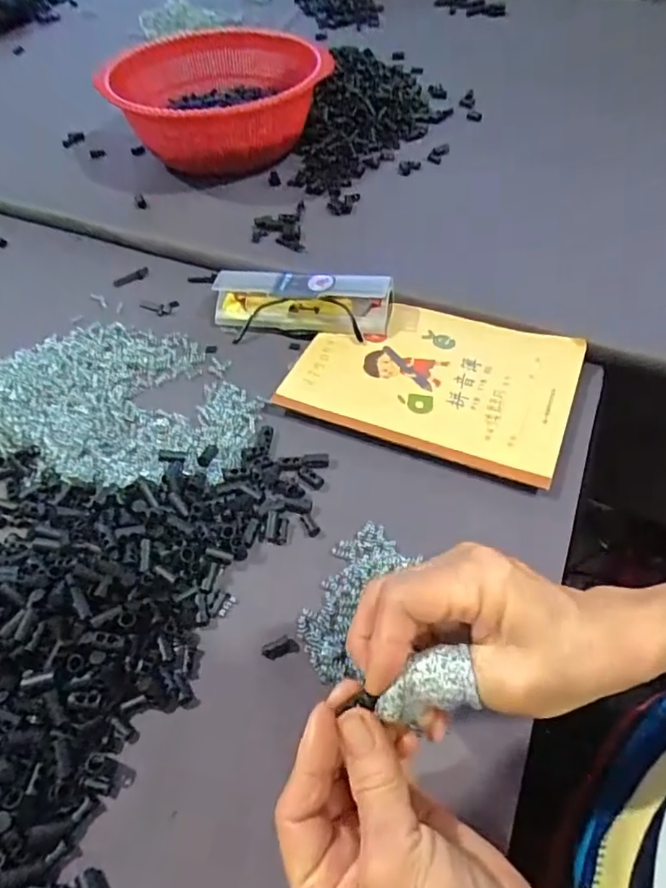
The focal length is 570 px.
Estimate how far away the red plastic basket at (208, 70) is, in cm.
64.4
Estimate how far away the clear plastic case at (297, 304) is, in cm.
48.4
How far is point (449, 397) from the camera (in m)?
0.44
